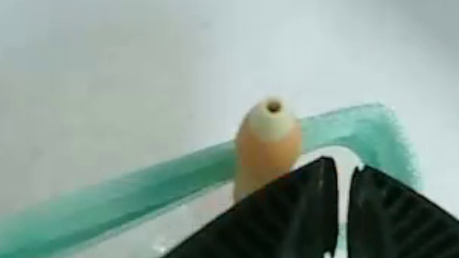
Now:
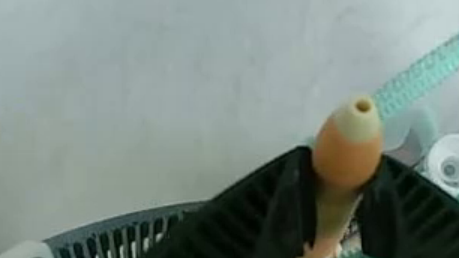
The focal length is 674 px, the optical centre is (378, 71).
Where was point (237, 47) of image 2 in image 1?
out of view
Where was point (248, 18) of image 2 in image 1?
[8, 71]
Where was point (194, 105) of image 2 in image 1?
out of view
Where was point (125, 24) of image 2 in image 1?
out of view
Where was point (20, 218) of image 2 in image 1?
out of view
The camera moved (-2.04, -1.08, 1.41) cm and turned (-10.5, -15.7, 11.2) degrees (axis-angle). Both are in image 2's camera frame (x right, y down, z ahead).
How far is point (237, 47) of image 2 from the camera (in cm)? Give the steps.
Match in image 1: out of view, so can't triangulate
Depth by eye ~ 36.1 cm
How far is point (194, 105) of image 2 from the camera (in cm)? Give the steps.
Match in image 1: out of view, so can't triangulate
Depth by eye ~ 35.3 cm
